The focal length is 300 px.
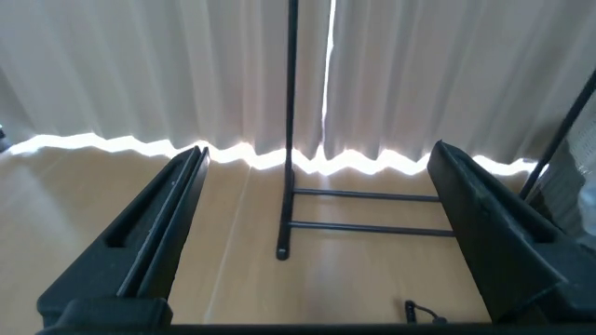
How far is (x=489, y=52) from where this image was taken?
964 mm

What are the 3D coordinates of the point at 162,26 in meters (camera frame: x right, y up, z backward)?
(-0.438, 0.463, -0.997)

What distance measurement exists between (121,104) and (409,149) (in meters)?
1.16

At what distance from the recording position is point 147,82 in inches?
44.08

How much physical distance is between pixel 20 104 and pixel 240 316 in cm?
131.4

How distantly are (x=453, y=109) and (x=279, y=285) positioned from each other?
0.86 meters

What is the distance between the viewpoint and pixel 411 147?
3.870 ft

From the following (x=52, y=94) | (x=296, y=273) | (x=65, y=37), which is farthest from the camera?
(x=52, y=94)

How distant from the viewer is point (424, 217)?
1024 mm

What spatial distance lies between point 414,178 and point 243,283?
759 millimetres

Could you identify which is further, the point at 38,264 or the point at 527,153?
the point at 527,153

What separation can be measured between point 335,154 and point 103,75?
941mm

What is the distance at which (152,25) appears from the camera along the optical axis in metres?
0.99

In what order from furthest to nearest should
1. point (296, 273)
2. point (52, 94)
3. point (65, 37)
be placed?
point (52, 94) > point (65, 37) > point (296, 273)

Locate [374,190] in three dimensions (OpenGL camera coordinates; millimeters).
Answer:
(300, -91, -1129)

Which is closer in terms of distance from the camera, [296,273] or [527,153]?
[296,273]

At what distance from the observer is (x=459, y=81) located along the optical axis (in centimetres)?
103.1

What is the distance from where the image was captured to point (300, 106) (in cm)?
112.3

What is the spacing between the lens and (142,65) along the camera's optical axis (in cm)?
108.2

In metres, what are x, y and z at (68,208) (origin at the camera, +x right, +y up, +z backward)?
(-0.785, -0.150, -1.036)

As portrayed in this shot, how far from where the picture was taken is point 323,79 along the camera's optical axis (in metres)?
1.04

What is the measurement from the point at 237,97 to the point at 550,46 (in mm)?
1044

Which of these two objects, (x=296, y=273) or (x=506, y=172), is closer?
(x=296, y=273)
